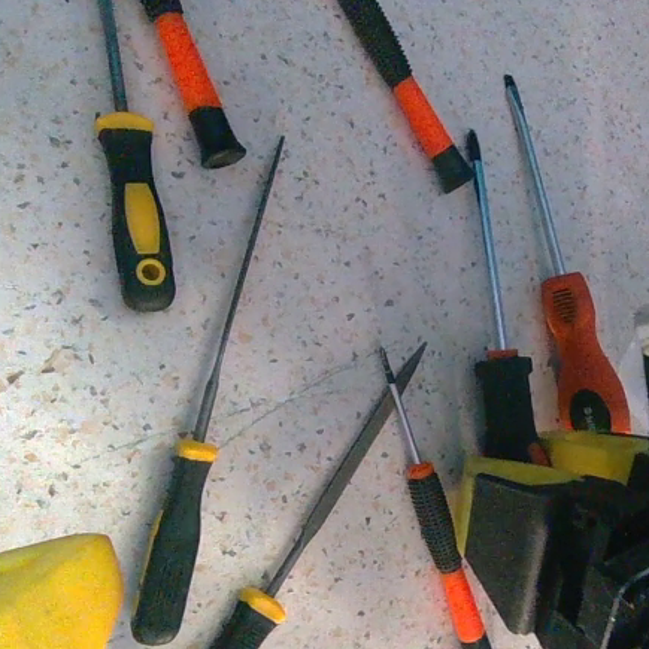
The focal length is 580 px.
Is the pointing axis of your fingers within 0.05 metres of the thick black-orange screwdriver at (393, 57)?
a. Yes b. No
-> b
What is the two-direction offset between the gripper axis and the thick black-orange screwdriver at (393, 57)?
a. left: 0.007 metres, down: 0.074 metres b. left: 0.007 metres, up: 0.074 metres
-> b
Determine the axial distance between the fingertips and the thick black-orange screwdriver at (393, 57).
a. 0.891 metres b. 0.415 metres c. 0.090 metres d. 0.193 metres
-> d
